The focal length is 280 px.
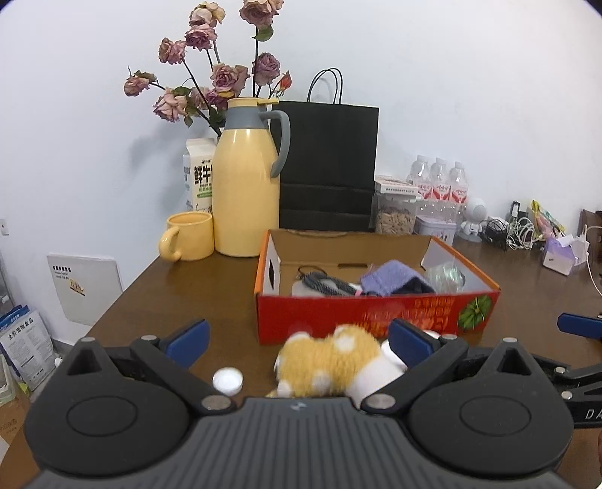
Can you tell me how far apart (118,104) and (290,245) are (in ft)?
2.380

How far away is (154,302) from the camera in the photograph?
0.386 m

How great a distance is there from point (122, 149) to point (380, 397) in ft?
3.068

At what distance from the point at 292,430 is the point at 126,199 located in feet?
3.049

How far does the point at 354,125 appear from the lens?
23.45 inches

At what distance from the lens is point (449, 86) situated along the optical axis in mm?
637

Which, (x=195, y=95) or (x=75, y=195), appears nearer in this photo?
(x=195, y=95)

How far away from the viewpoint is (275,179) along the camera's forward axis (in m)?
0.531

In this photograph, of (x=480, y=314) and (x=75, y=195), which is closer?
(x=480, y=314)

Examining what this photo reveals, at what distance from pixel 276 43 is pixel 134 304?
0.712m

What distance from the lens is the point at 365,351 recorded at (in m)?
0.240

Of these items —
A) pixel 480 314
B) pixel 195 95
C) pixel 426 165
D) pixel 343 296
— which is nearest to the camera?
pixel 343 296

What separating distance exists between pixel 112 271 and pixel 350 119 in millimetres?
924

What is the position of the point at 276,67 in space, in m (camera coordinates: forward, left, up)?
(0.488, 0.047, 0.378)

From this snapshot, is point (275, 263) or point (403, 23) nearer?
point (275, 263)

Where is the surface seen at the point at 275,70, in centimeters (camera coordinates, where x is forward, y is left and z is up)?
(49.1, 4.8, 37.3)

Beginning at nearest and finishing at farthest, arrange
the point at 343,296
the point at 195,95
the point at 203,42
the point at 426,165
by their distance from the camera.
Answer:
the point at 343,296 → the point at 203,42 → the point at 195,95 → the point at 426,165

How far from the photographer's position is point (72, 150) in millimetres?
695

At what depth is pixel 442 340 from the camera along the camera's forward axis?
0.321ft

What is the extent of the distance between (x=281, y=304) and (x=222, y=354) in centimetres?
9.4

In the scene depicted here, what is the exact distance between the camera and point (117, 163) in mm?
727

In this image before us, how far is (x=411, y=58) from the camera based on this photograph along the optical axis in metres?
0.612

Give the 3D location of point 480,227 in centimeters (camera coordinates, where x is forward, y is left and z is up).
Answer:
(75.1, -56.9, 7.4)
